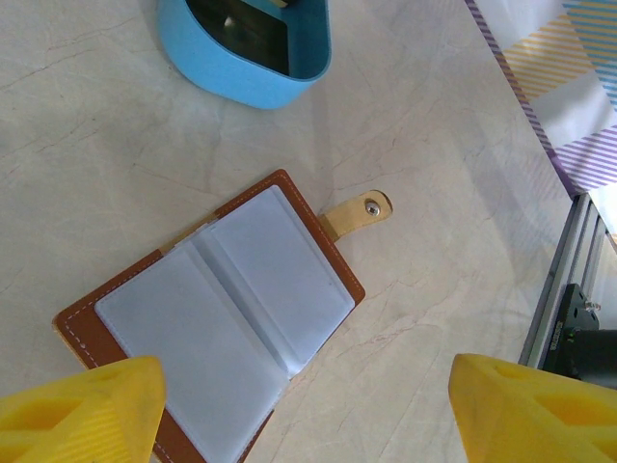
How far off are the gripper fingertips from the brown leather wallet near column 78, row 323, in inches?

4.0

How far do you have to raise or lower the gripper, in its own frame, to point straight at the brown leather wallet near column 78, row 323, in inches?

down: 0.9

